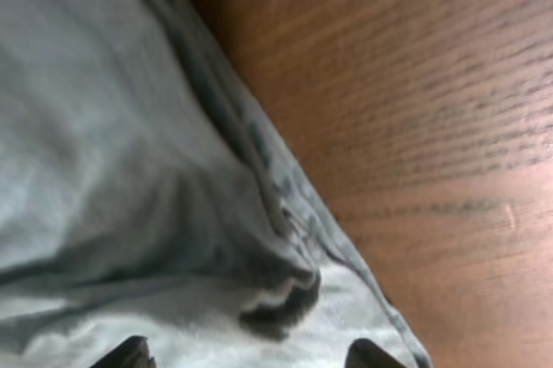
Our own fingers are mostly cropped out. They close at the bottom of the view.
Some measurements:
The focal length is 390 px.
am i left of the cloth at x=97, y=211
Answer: No.
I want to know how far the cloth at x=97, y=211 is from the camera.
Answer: Around 13.9 cm.
